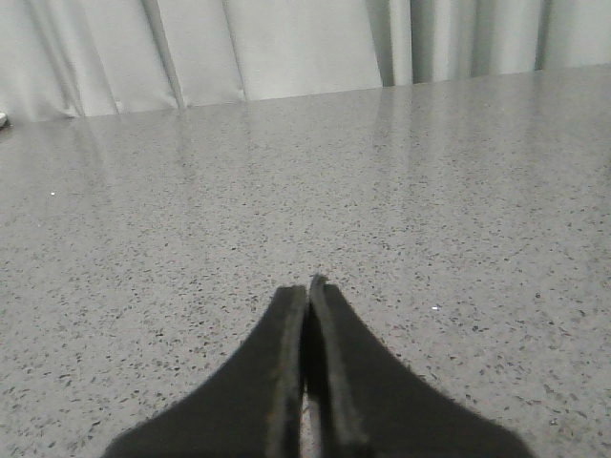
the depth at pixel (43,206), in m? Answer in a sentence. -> Relative to the camera, pixel (43,206) sits at a depth of 0.396 meters.
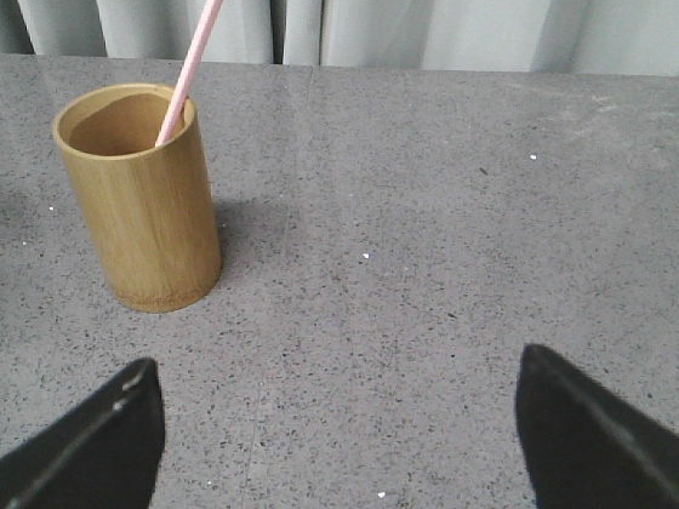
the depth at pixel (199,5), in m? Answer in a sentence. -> Relative to the camera, pixel (199,5) sits at a depth of 0.647 meters.
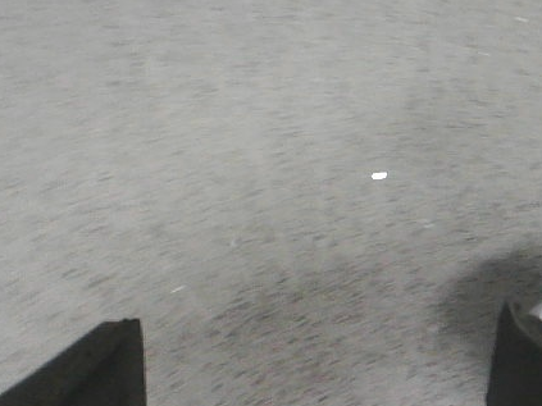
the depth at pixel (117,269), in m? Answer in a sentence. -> Relative to the camera, pixel (117,269) sits at a depth of 0.359 meters.
